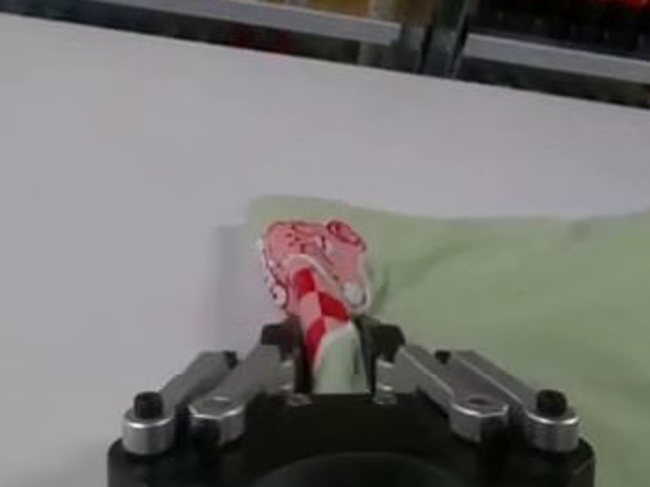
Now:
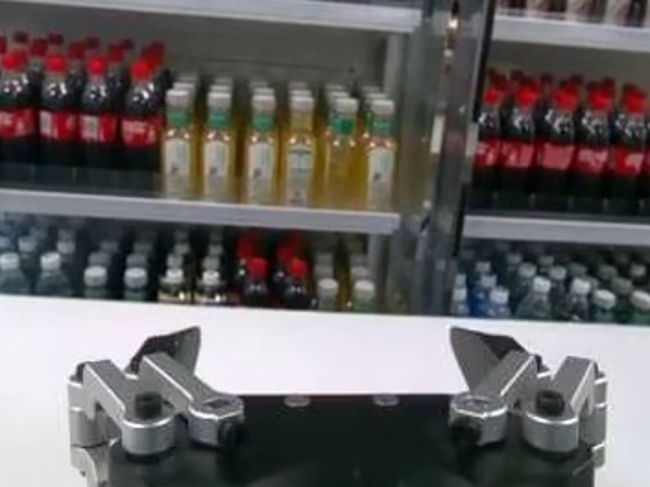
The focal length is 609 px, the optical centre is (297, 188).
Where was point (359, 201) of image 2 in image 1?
[360, 7]
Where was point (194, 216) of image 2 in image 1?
[184, 7]
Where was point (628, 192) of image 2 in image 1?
[631, 25]
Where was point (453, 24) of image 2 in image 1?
out of view
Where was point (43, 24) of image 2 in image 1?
out of view
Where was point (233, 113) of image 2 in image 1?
out of view
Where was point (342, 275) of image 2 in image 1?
hidden
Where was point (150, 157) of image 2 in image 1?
out of view
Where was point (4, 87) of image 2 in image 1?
out of view
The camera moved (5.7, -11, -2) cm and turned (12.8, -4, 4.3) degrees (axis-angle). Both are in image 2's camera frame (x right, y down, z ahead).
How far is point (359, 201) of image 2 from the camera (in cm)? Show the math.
Same point in image 1: (360, 7)
Lens distortion: small
With the camera's turn undone = (360, 7) rotated by (-12.8, 4, -4.3) degrees = (392, 141)
Shift in y = 141 - 201 = -60 px
Pixels from centre = 141 - 188 = -47 px
Depth = (focal length * move down - pixels from centre * move ahead) / shift = (609 * (-11) - (-47) * (-2)) / (-60) = (-6699 - 94) / (-60) = -6793 / (-60) = 113.2 cm
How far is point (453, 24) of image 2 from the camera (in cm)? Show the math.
Same point in image 1: out of view, so can't triangulate
Depth ≈ 93.7 cm
